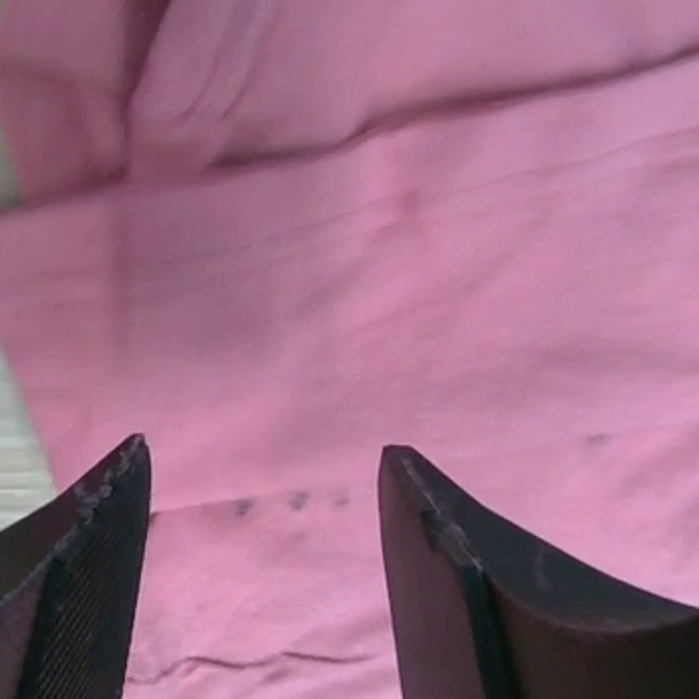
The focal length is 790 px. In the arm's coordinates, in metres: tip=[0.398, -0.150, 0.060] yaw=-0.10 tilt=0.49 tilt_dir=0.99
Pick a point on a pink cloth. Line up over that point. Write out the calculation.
Pink cloth: at (448, 234)
Going straight down, the gripper lands at: (224, 350)
Error right in the image ≈ 0.055 m
Error up in the image ≈ 0.026 m
Image right, in the arm's axes = (cos(yaw), sin(yaw)) = (cos(-0.10), sin(-0.10)) = (0.995, -0.100)
Image up, in the arm's axes = (-sin(yaw), cos(yaw)) = (0.100, 0.995)
Move = error right × image right + error up × image up = 0.055 × (0.995, -0.100) + 0.026 × (0.100, 0.995) = (0.057, 0.020) m
Target = tip + move = (0.398, -0.150) + (0.057, 0.020) = (0.455, -0.130) m
Length of the move = √(0.057² + 0.020²) = 0.060 m
Already lined up (within 0.02 m)? 0.060 ≥ 0.02, so no
